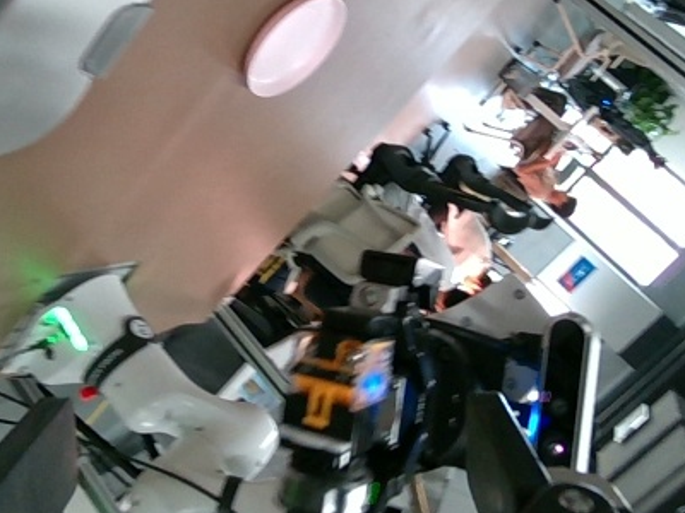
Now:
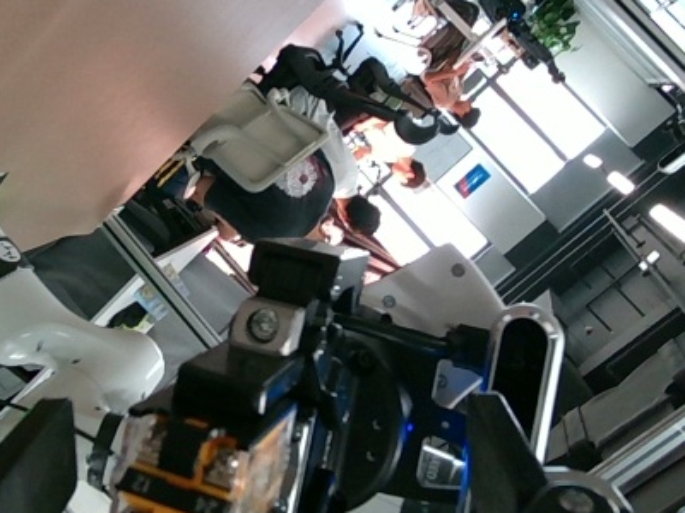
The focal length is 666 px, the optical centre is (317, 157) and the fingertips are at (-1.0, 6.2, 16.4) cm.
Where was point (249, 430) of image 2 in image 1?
[365, 338]
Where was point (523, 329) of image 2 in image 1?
[565, 329]
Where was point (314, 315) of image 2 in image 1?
[403, 296]
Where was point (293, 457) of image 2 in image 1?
[392, 398]
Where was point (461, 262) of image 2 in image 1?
[521, 289]
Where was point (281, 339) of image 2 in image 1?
[381, 303]
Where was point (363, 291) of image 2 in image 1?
[446, 310]
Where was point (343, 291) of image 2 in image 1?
[423, 283]
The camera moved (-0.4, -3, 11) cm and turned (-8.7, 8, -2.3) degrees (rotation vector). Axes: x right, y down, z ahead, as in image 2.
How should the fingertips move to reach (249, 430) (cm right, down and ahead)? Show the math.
Same point in image 1: (365, 338)
Lens distortion: small
Corrected for the turn = (365, 338) rotated by (8.7, -8, 2.3) degrees = (267, 233)
Disparity in y = 233 - 430 = -197 px
Pixels from centre = 233 - 157 = 76 px
Depth = (focal length * move down - pixels from centre * move ahead) / disparity = (666 * (-3) - 76 * 11) / (-197) = (-1998 - 836) / (-197) = -2834 / (-197) = 14.4 cm
Right of the camera = (x - centre x) * depth / focal length = (249 - 317) * 14.4 / 666 = -1.5 cm
Down from the camera = (y - centre y) * depth / focal length = (430 - 157) * 14.4 / 666 = 5.9 cm
From the fingertips = (right, down, depth) - fingertips = (-1.5, 5.9, 14.4) - (-1.0, 6.2, 16.4) = (-0.5, -0.3, -2.0) cm
Would the fingertips close on that exact spot? yes
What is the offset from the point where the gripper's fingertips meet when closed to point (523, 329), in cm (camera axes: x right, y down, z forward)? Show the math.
Same point in image 1: (565, 329)
Lens distortion: small
Corrected for the turn = (565, 329) rotated by (8.7, -8, 2.3) degrees = (454, 227)
Disparity in y = 227 - 329 = -102 px
Pixels from centre = 227 - 157 = 70 px
Depth = (focal length * move down - pixels from centre * move ahead) / disparity = (666 * (-3) - 70 * 11) / (-102) = (-1998 - 770) / (-102) = -2768 / (-102) = 27.1 cm
Right of the camera = (x - centre x) * depth / focal length = (523 - 317) * 27.1 / 666 = 8.4 cm
Down from the camera = (y - centre y) * depth / focal length = (329 - 157) * 27.1 / 666 = 7.0 cm
From the fingertips = (right, down, depth) - fingertips = (8.4, 7.0, 27.1) - (-1.0, 6.2, 16.4) = (9.4, 0.8, 10.7) cm
Would the fingertips close on that exact spot? no
